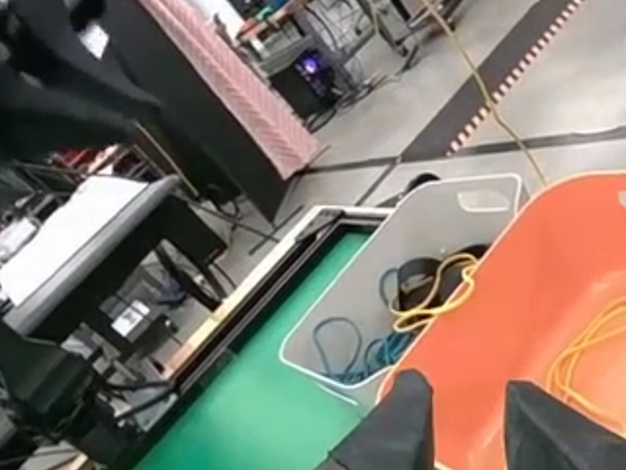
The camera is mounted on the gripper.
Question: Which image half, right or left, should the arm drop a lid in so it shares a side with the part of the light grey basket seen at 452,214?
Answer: Right.

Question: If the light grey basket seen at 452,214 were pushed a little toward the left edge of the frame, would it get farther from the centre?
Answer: No.

